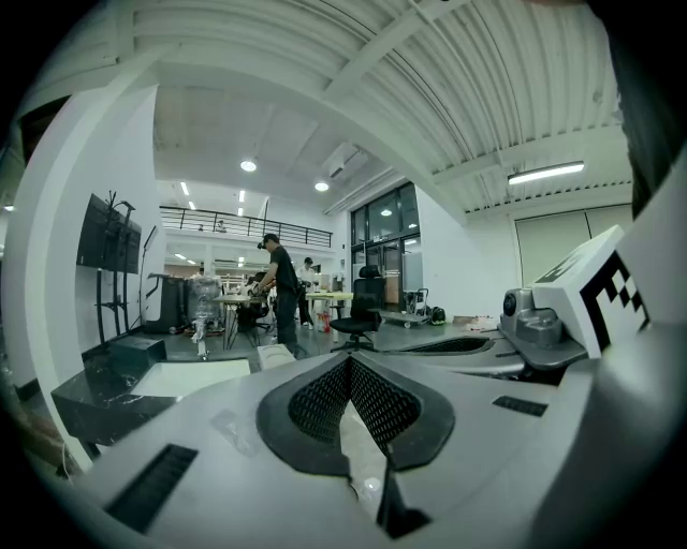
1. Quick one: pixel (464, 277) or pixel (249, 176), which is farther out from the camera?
pixel (249, 176)
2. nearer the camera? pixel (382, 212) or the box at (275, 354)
the box at (275, 354)
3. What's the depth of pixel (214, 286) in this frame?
2.27m
